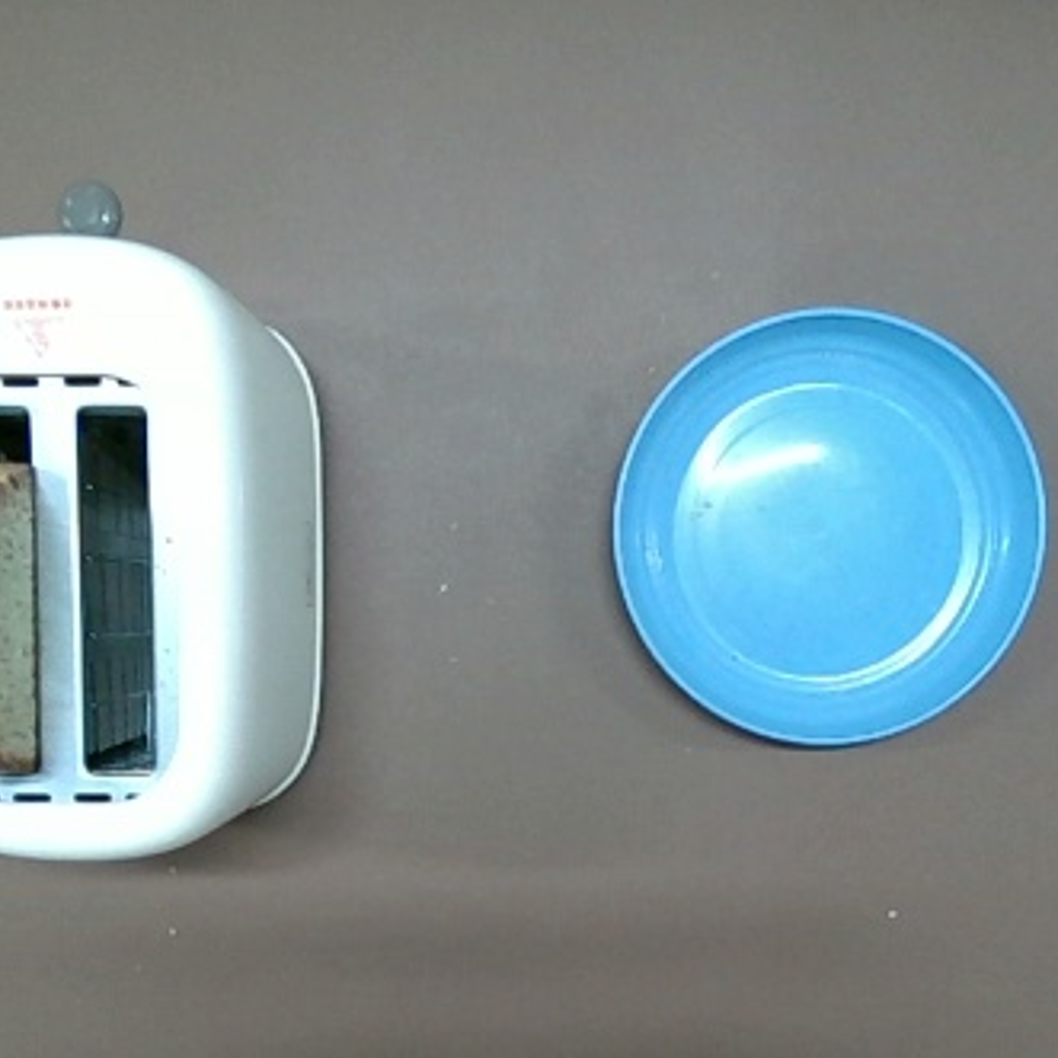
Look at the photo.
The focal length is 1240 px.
Which way should the toaster slide to get farther from the centre of the photo, left or right? Left.
Which way should the toaster slide to get farther from the centre of the photo, left or right? Left.
